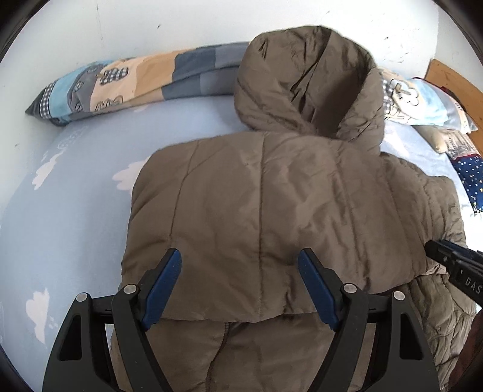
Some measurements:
**Depth check: is the brown padded hooded jacket at x=265, y=193 in front of the long patchwork quilt roll at x=136, y=81 from the camera's point of view? Write 1 for yes and 0 for no.**
1

**Depth reading at point x=322, y=229?**
Around 123 mm

**Any idea how far the brown padded hooded jacket at x=265, y=193 is from the long patchwork quilt roll at x=136, y=81?**
Around 509 mm

**the depth at point x=338, y=180?**
Around 148 mm

**how far apart point x=338, y=180 and point x=223, y=289**
Around 129 mm

